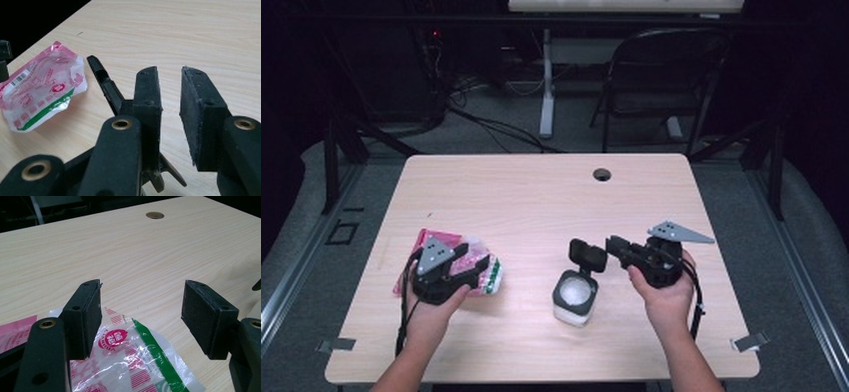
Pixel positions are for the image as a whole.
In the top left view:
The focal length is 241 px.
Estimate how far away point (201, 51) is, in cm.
37.1
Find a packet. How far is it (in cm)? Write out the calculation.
Pixel: (39, 85)
Edges: (4, 116), (82, 58)
Apparent size = √((82 − 4)² + (116 − 58)²) = 97 px
Real size ≈ 14.5 cm
Depth = focal length × real size ÷ apparent size = 241 × 14.5 ÷ 97 = 36.0 cm
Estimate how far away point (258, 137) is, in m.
0.065
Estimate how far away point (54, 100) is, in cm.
32.8
